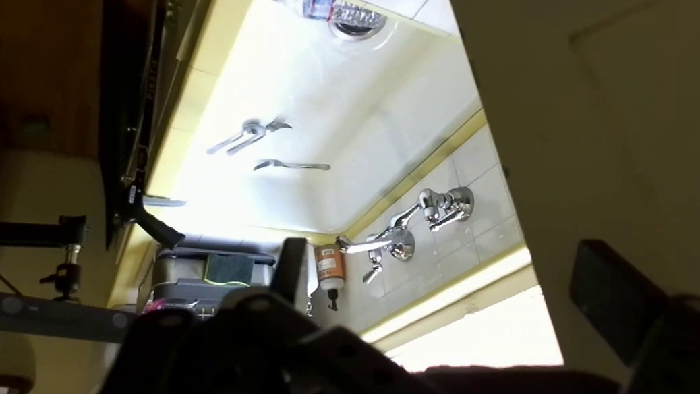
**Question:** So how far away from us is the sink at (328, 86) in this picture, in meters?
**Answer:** Approx. 0.928 m.

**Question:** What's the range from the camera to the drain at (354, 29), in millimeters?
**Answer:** Approx. 815 mm.

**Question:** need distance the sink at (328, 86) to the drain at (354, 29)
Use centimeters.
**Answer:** Approx. 14.0 cm.

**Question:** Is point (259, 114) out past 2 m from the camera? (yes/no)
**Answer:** No.

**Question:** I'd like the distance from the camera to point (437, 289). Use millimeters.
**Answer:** Approx. 1000 mm.

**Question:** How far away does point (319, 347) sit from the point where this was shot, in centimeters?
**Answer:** Approx. 9.2 cm.

